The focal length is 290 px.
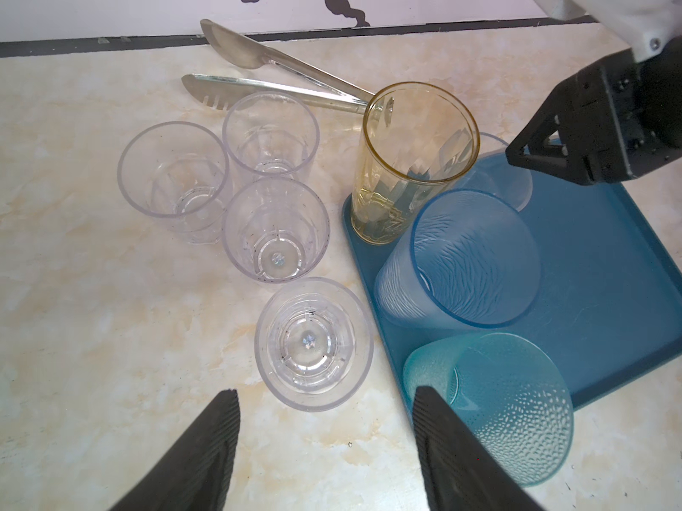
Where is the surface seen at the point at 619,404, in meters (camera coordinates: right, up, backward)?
(0.289, -0.145, -0.323)

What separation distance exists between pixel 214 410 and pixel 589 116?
0.802 ft

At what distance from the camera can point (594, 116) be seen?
0.586ft

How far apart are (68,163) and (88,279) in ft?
0.421

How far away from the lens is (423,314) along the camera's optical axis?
19.6 cm

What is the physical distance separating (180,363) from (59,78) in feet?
1.149

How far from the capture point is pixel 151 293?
0.269m

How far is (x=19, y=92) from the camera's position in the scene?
30.0 cm

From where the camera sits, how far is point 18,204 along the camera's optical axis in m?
0.269

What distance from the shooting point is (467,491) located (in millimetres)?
66

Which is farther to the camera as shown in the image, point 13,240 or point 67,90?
point 67,90

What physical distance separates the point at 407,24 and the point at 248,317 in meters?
0.496

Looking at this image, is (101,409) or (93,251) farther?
(93,251)

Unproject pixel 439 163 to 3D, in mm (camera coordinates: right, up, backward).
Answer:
(83, 74, -246)

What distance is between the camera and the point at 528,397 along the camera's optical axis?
0.656 ft

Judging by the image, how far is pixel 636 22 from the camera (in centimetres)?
16.9

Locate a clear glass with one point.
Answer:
[313,344]

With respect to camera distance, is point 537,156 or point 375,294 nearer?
point 537,156
